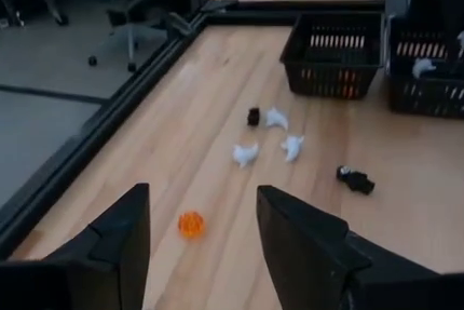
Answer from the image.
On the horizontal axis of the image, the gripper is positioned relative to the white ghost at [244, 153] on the left.
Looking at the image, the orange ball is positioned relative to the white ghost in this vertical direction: down.
